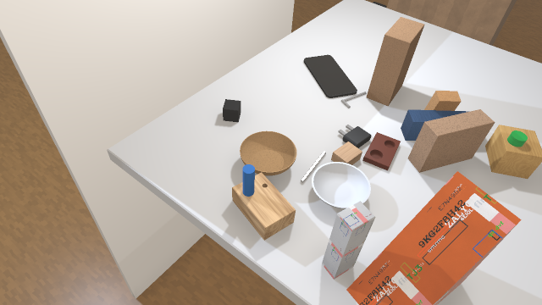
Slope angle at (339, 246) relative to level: 90 deg
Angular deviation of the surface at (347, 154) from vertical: 90 deg
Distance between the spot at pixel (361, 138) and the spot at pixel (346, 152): 5.4 centimeters
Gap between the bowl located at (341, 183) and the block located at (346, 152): 0.5 centimeters
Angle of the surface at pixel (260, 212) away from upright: 89 deg
